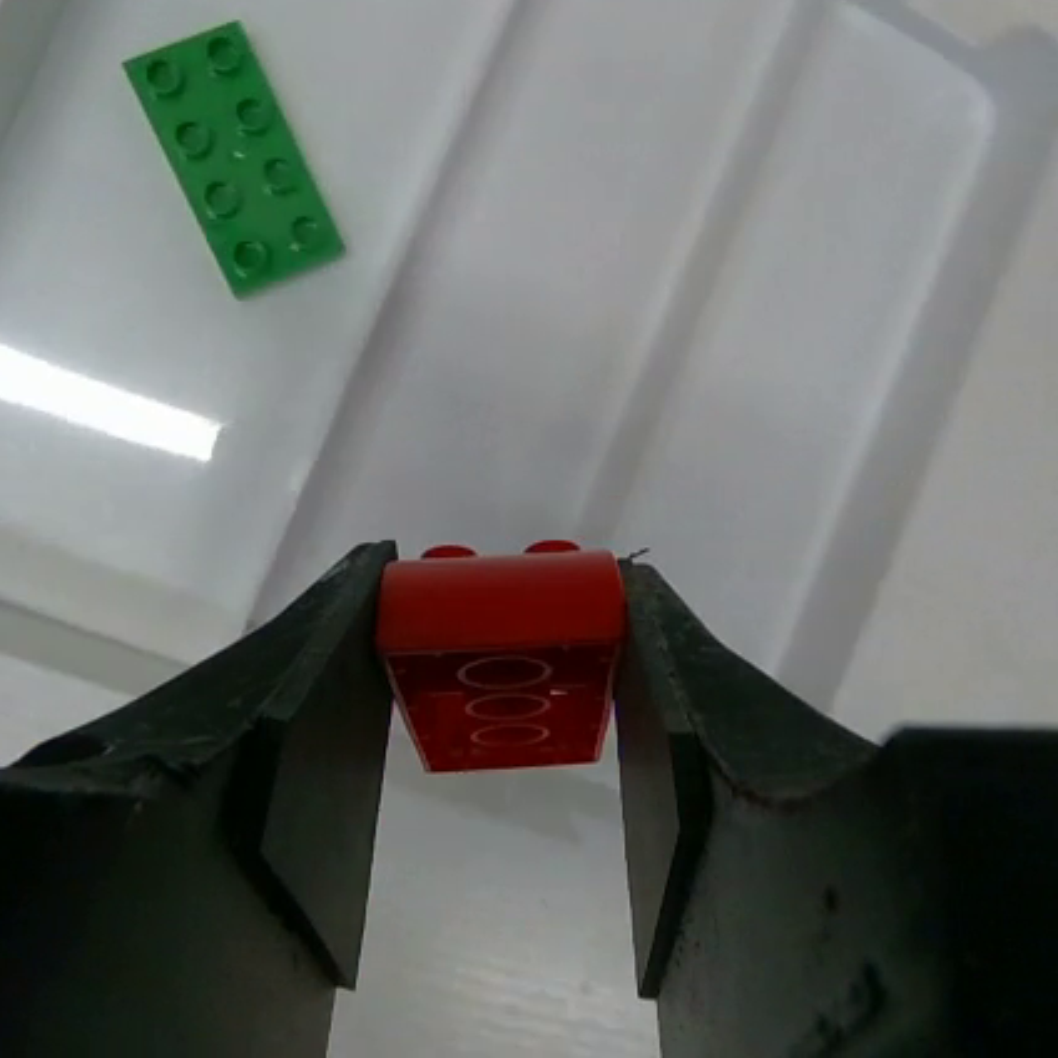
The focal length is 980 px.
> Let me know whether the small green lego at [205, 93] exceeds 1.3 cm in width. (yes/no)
Yes.
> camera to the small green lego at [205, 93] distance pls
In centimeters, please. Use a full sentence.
The z-distance from the camera to the small green lego at [205, 93] is 25 cm.
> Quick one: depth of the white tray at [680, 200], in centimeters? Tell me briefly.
The white tray at [680, 200] sits 29 cm from the camera.
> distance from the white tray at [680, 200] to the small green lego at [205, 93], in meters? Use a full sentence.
As the crow flies, the white tray at [680, 200] to the small green lego at [205, 93] is 0.13 m.
